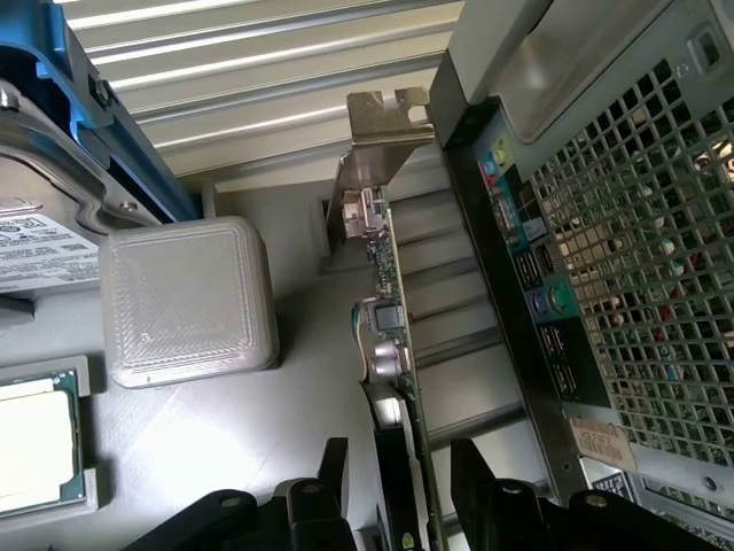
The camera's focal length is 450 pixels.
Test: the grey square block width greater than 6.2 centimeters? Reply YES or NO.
NO.
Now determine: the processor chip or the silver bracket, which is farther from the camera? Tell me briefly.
The more distant is the processor chip.
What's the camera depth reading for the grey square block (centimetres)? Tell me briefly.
7.8 centimeters from the camera.
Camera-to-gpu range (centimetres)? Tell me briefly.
About 14.3 centimeters from the camera.
